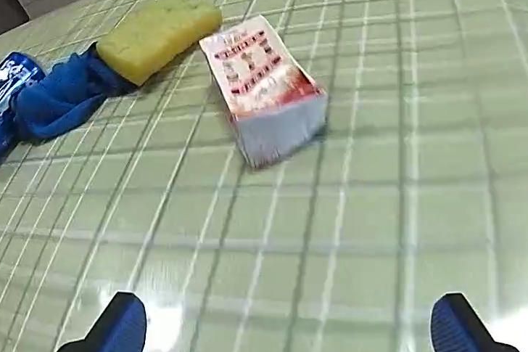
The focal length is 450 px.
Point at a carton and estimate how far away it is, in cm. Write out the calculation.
Location: (265, 86)
Endpoints: (226, 107), (304, 70)
Size in pixels = √((304 − 226)² + (107 − 70)²) = 86 px
Real size ≈ 5.0 cm
Depth = focal length × real size ÷ size in pixels = 450 × 5.0 ÷ 86 = 26.2 cm
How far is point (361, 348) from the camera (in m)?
0.173
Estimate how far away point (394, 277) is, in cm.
18.9
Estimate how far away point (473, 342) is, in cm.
8.7
